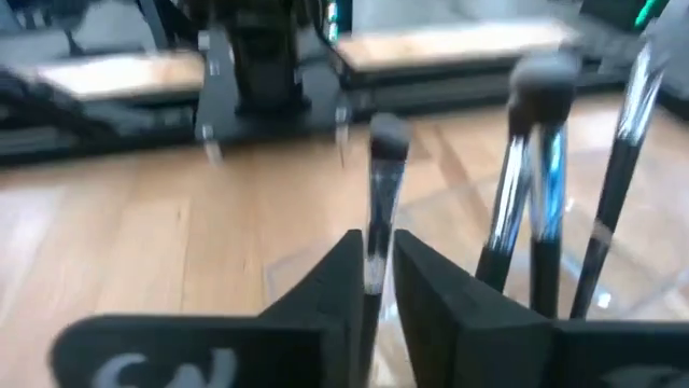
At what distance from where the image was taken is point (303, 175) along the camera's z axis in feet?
0.891

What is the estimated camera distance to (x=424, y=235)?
0.231 meters

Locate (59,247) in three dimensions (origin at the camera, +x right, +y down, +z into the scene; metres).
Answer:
(-0.179, 0.033, 0.218)

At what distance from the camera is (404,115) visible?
1.034ft

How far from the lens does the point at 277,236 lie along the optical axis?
228mm

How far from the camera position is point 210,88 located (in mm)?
301

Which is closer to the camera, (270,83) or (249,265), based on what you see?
(249,265)

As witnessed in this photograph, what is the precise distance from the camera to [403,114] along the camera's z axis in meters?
0.314

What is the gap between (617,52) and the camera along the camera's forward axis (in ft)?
1.172

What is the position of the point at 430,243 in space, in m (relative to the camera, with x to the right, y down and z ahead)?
(0.056, 0.031, 0.227)

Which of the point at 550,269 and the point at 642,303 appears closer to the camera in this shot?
the point at 550,269

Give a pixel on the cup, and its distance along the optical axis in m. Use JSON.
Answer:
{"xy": [458, 234], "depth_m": 0.232}

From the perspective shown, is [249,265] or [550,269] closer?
[550,269]

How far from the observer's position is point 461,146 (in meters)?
0.300

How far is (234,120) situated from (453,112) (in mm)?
197

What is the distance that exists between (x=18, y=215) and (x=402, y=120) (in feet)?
0.972

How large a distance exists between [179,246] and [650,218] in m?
0.324

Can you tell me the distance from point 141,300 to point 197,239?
0.047m

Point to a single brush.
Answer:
(383, 184)
